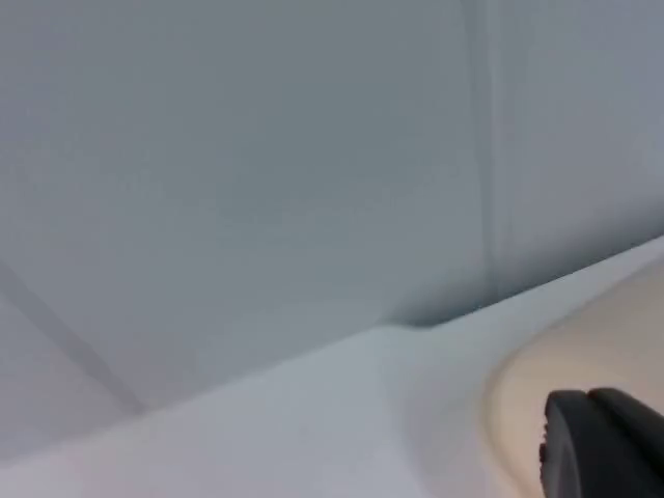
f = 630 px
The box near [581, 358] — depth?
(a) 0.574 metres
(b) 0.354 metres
(a)
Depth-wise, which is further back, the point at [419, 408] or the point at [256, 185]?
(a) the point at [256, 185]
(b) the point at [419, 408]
(b)
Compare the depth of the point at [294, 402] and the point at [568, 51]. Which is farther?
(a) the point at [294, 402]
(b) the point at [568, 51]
(a)
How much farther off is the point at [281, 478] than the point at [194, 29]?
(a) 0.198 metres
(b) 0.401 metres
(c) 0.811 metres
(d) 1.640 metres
(a)
